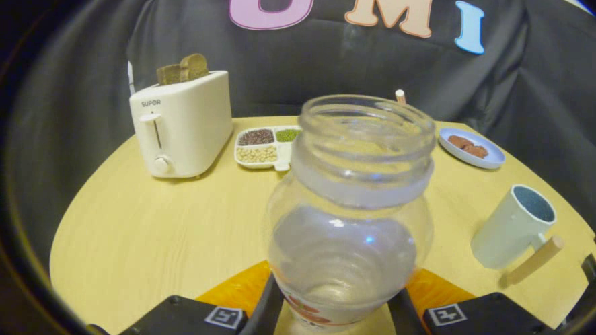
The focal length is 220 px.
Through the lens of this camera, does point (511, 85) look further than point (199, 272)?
Yes

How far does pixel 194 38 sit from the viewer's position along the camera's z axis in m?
0.51

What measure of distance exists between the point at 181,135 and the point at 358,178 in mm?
284

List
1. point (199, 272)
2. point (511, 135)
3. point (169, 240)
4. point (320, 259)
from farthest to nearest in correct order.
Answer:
point (511, 135) > point (169, 240) > point (199, 272) > point (320, 259)

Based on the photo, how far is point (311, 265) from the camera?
0.240 ft

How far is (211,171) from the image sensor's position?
1.151 feet

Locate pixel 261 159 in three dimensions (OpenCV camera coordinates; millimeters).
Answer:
(-60, -16, 357)

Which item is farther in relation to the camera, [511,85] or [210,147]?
[511,85]

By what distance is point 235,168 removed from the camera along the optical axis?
0.36 metres

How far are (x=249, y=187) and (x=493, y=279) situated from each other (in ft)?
1.20

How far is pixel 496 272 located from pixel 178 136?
0.47 metres

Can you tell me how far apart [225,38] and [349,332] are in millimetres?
772

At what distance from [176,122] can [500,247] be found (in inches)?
17.60

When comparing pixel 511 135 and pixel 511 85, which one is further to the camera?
pixel 511 135

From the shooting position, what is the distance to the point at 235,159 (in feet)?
1.16

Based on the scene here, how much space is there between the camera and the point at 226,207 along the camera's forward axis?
0.919 ft

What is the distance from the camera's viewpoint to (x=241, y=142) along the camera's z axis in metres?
0.40

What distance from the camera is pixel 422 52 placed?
23.13 inches

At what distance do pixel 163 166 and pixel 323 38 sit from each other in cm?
58.3

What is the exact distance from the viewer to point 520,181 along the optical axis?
332 mm

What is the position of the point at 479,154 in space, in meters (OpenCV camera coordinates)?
(0.444, -0.043, 0.412)

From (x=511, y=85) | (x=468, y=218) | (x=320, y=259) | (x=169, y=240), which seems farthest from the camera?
(x=511, y=85)

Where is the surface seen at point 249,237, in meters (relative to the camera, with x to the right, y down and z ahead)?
(-0.058, 0.091, 0.239)
